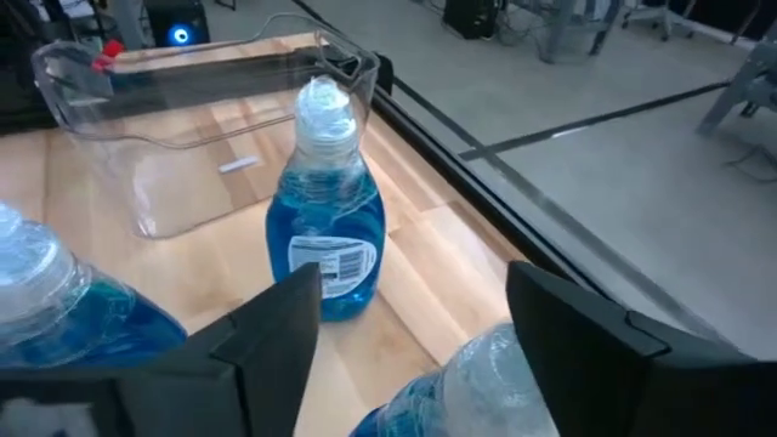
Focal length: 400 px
Which way should the end effector shift to line up with the small blue bottle at x=324, y=228, left or right? Answer in a sentence. With the gripper as reference, the small blue bottle at x=324, y=228 sits to the left.
What forward advance puts the fingertips level with the small blue bottle at x=324, y=228? Answer in a sentence. Moving straight along its axis, the tool tip reaches the level of the small blue bottle at x=324, y=228 after 10.6 cm.
